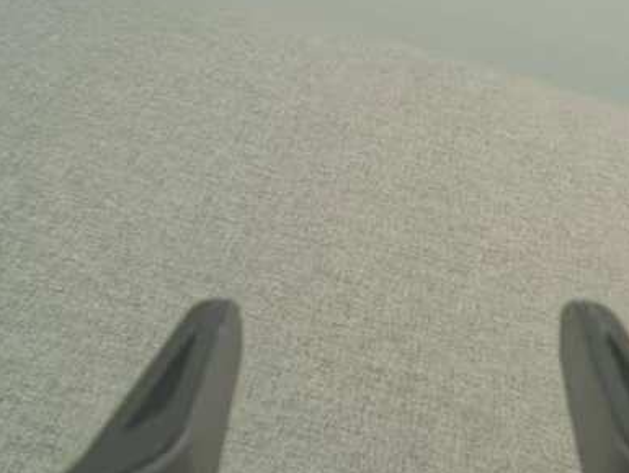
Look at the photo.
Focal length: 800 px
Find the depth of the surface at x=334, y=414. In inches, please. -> roughly 9.0 inches
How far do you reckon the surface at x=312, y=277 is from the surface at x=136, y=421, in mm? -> roughly 190 millimetres
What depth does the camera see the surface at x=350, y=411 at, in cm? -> roughly 23.1 centimetres
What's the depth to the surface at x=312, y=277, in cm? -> roughly 27.3 centimetres
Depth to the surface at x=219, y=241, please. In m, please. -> roughly 0.281 metres
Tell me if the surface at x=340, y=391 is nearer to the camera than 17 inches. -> yes
